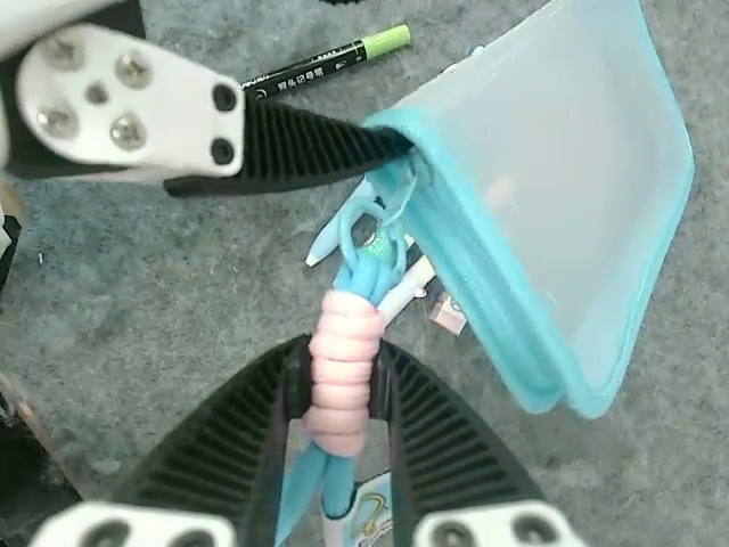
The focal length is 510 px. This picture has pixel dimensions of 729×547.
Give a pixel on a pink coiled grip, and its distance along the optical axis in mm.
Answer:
[340, 377], 127 mm

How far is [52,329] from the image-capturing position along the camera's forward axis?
0.25 m

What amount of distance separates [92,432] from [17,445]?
3.5 cm

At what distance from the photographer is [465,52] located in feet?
0.91

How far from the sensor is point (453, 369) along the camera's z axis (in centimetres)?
28.1

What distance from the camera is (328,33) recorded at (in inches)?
10.51

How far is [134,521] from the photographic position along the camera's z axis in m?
0.07

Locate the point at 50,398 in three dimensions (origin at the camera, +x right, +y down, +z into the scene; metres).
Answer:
(-0.159, 0.061, 0.253)

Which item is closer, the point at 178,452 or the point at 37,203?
the point at 178,452

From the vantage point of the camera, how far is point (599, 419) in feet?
0.97

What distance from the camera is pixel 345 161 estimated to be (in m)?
0.15

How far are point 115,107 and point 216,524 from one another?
0.08 m

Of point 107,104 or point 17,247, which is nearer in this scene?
point 107,104

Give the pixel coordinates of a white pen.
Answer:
(406,290)

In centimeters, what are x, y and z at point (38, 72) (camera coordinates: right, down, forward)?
(-5.9, -3.5, 9.0)

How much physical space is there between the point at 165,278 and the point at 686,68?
1.034ft

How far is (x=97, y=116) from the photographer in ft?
0.32

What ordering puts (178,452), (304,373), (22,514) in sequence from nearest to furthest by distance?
(178,452), (304,373), (22,514)

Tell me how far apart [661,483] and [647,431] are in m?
0.03
